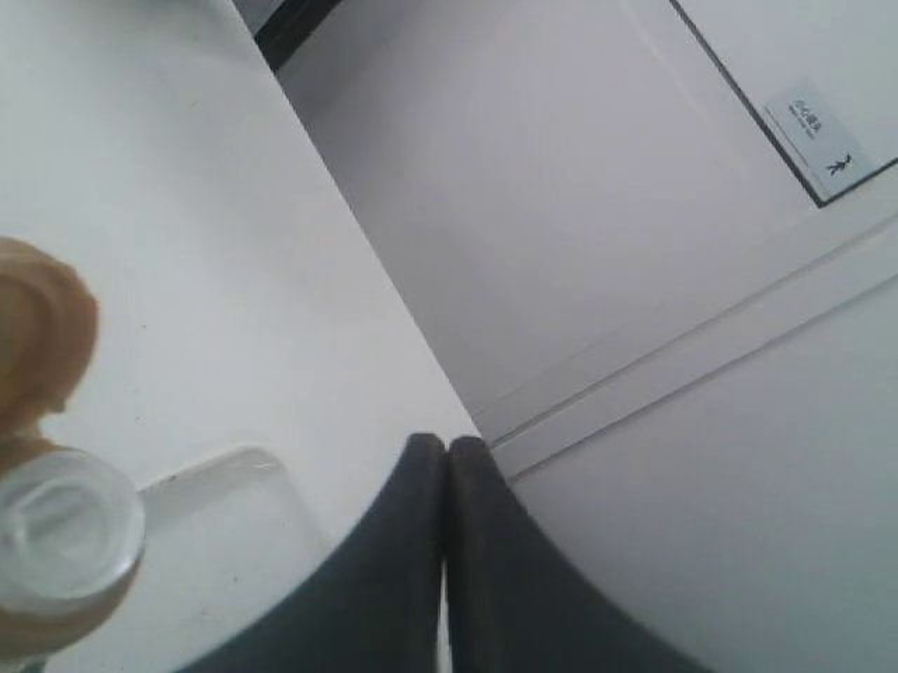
How far away from the fingertips is the tray located at (x=232, y=512), in cm?

roughly 35.6 cm

Left or right of the gripper: the white pour spout located at (x=58, y=526)?

left

How much further along its pointing direction must the tool tip go to reach the level of the white pour spout located at (x=58, y=526), in cm?

roughly 0.6 cm

In the image, to point at the white pour spout located at (x=58, y=526), up or down for the end effector?

down

